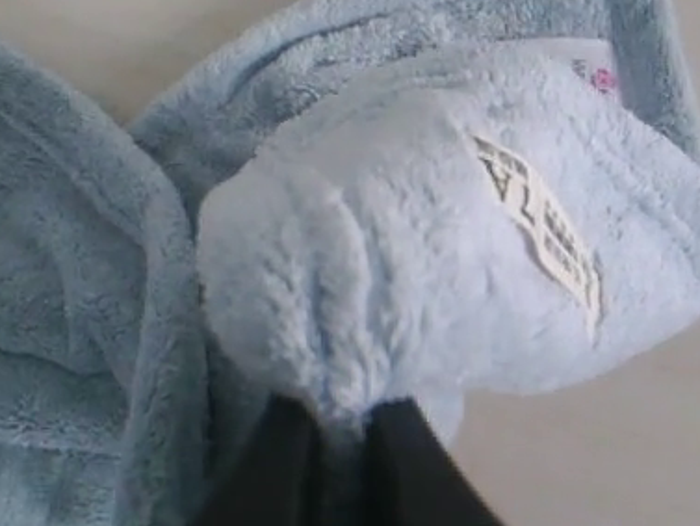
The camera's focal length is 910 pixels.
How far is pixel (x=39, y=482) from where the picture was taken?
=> 11.9 inches
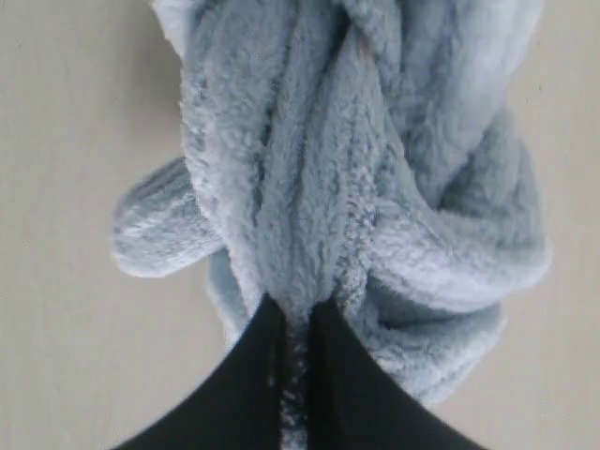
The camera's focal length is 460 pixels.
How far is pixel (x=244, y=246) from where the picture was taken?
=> 4.6 inches
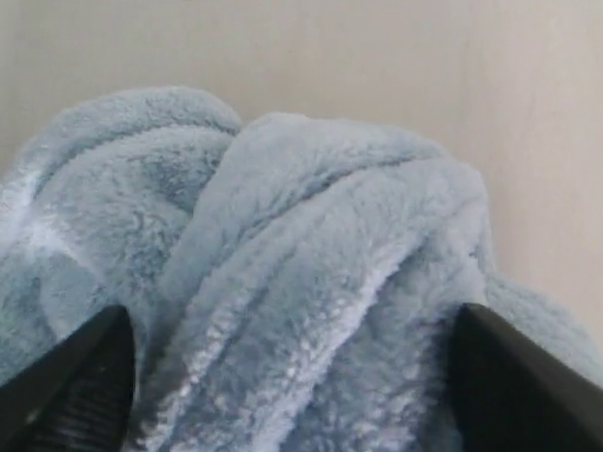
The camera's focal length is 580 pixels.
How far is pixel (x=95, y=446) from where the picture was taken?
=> 4.0 inches
